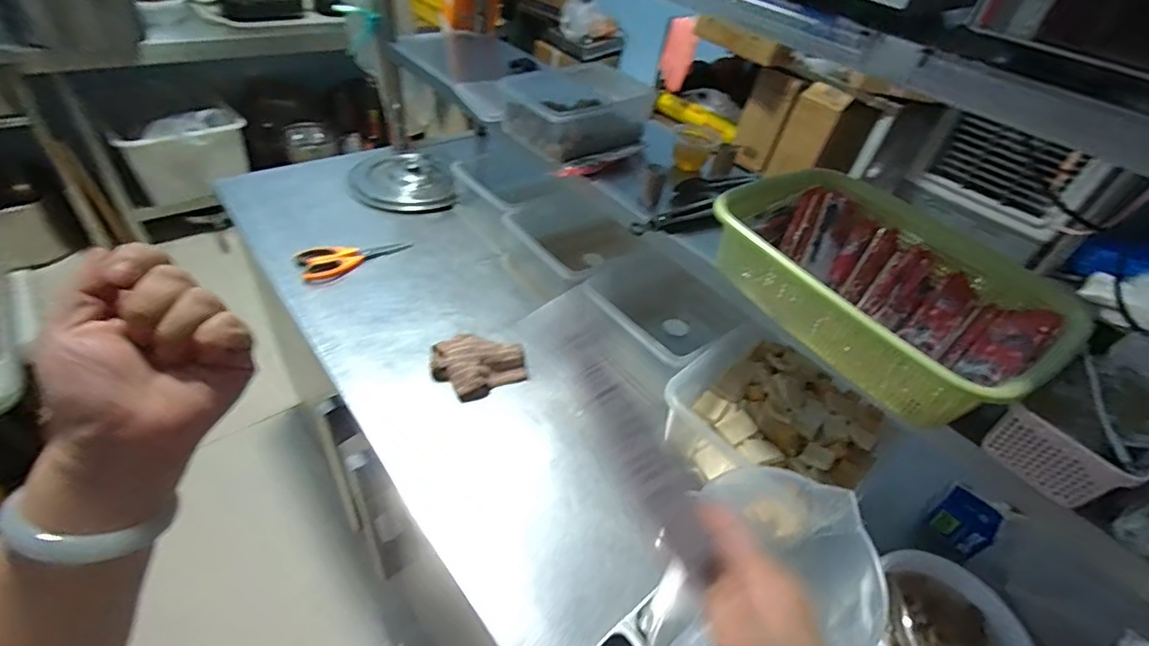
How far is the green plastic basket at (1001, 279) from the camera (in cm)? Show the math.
Endpoints: (717, 197), (1053, 378)
Real size ≈ 46.3 cm
Size in pixels = √((1053 − 717)² + (378 − 197)²) = 382 px
Focal length ≈ 520 px
Distance = focal length × real size / size in pixels = 520 × 46.3 / 382 = 63.0 cm
